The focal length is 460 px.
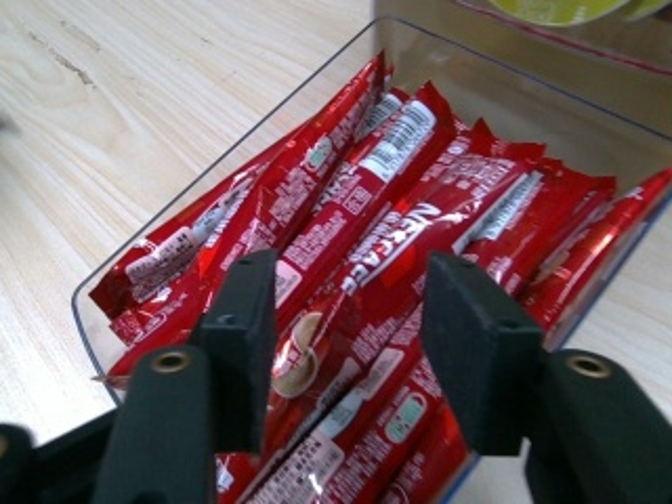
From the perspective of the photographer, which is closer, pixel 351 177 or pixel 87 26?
pixel 351 177

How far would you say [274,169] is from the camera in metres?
0.153

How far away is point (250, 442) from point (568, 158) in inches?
6.03

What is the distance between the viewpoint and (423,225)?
13.4 cm

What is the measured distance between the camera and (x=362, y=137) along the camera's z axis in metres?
0.178

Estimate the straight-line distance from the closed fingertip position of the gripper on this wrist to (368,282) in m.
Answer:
0.018

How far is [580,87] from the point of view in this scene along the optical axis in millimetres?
151

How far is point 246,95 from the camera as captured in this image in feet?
0.933

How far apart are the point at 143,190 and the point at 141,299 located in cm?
11.3

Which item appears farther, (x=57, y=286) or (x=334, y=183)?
(x=57, y=286)

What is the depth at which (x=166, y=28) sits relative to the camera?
329 millimetres

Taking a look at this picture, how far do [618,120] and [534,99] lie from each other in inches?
1.13

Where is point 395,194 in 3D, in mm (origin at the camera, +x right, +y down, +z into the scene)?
(20, -20, 160)

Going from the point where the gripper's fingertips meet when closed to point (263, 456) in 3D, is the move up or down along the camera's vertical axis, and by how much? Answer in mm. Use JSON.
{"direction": "down", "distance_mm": 44}

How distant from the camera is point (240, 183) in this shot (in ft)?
0.525

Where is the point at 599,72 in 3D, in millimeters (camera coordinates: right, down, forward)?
(79, -54, 143)

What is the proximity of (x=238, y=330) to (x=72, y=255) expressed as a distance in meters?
0.196

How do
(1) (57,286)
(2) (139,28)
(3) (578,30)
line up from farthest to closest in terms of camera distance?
(2) (139,28), (1) (57,286), (3) (578,30)

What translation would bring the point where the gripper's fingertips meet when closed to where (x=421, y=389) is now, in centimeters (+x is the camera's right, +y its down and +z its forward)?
(2.0, 2.9, 0.7)

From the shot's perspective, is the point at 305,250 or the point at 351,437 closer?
the point at 351,437

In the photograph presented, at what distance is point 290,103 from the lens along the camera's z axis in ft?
0.915

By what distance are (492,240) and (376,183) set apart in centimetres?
4.3

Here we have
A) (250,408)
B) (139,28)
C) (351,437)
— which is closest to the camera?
(250,408)

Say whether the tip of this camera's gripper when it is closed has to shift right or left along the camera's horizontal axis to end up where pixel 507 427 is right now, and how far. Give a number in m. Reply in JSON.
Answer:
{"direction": "right", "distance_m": 0.026}

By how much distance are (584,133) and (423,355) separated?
0.329 ft

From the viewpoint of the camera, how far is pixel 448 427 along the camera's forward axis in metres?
0.114

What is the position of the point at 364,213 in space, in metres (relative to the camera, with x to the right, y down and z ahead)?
(0.009, -0.013, 0.155)
